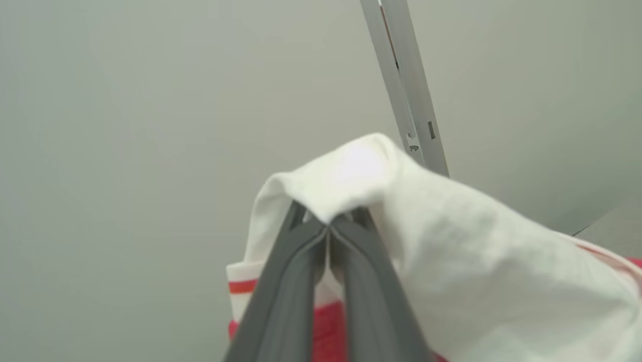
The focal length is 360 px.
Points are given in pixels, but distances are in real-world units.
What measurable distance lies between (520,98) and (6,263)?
2.941 ft

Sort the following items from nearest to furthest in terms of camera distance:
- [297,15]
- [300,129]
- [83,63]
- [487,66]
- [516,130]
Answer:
1. [83,63]
2. [297,15]
3. [300,129]
4. [487,66]
5. [516,130]

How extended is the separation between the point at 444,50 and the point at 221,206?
1.498 ft

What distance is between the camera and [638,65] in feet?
2.491

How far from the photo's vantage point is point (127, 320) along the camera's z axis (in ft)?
1.872

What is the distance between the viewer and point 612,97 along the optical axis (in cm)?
76.6

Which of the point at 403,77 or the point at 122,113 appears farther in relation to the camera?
the point at 403,77

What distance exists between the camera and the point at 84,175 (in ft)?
1.588

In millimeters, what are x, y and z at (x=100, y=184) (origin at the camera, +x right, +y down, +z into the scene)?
(-310, 5, 494)

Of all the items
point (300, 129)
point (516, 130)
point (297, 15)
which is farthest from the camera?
point (516, 130)

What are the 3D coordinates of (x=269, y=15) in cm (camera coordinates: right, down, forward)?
(-7.5, -24.0, 50.2)

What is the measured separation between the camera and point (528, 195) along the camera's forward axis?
2.563ft

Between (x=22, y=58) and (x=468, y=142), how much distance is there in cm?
71.2

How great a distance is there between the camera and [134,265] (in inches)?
21.52

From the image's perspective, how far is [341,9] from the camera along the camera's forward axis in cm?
53.2

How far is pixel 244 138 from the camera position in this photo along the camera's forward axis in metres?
0.541

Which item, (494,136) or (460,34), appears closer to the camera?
(460,34)

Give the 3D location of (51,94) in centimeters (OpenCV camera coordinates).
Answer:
(-34.9, -11.1, 44.2)

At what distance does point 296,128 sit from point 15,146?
0.380m

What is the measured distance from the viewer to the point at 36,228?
48.4 cm

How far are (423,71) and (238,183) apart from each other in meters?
0.363

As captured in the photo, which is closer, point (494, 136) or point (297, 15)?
point (297, 15)

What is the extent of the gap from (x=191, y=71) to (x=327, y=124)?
221 millimetres
